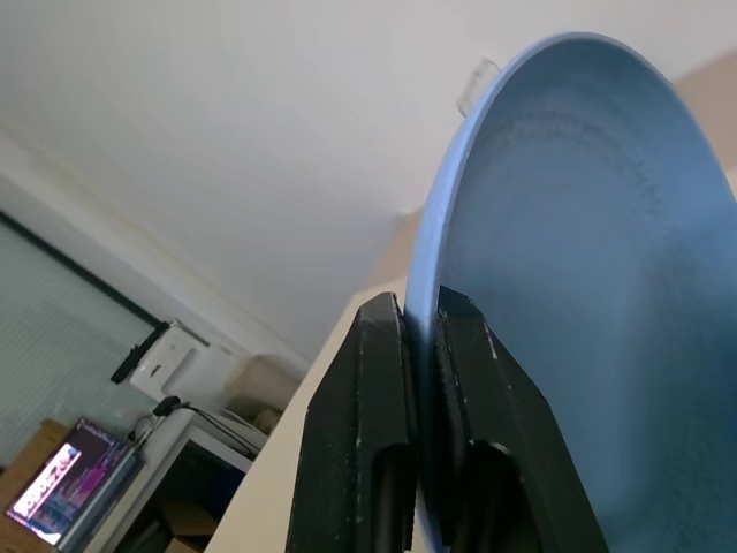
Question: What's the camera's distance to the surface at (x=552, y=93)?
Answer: Approximately 13.2 centimeters.

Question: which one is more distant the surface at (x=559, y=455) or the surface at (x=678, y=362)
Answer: The surface at (x=678, y=362) is the more distant one.

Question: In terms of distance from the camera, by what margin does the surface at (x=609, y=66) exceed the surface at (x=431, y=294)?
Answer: 6.2 centimeters, approximately.

